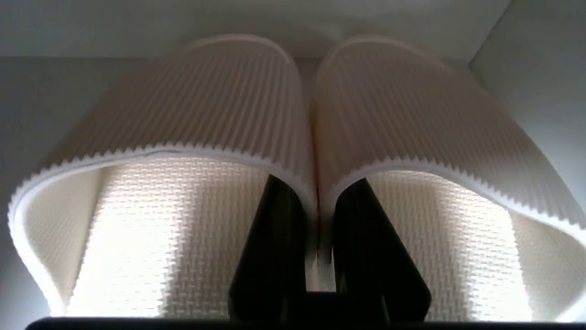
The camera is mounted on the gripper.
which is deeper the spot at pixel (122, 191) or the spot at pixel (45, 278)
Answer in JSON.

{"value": "spot at pixel (122, 191)"}

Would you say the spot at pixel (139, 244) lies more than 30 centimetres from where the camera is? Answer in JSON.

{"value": false}

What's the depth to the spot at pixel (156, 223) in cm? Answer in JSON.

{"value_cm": 16.0}

